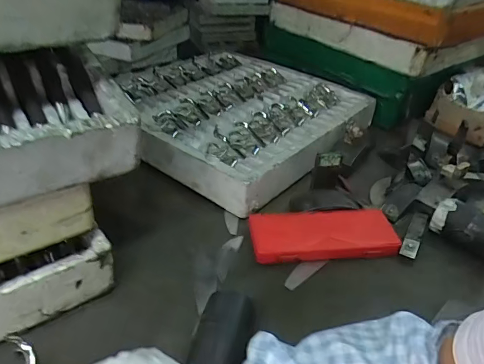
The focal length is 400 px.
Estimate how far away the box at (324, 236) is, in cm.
70.8
